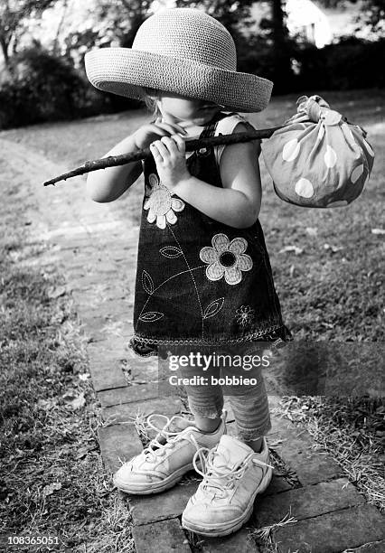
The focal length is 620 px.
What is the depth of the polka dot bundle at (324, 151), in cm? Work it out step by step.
Opposite edges: (261, 151), (373, 151)
Real size ≈ 24.7 cm
Apparent size = 373 - 261 = 112 px
Distance from the camera = focal length * real size / apparent size = 620 * 24.7 / 112 = 136.7 cm
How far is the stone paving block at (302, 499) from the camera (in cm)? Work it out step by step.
Opposite edges: (253, 515), (357, 490)
Real size ≈ 28.3 cm
Apparent size = sqrt((357 - 253)^2 + (515 - 490)^2) = 107 px
Distance from the camera = focal length * real size / apparent size = 620 * 28.3 / 107 = 164.0 cm
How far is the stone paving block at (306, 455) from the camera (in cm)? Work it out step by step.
Opposite edges: (283, 430), (323, 481)
Real size ≈ 19.2 cm
Apparent size = sqrt((323 - 283)^2 + (481 - 430)^2) = 65 px
Distance from the camera = focal length * real size / apparent size = 620 * 19.2 / 65 = 183.1 cm
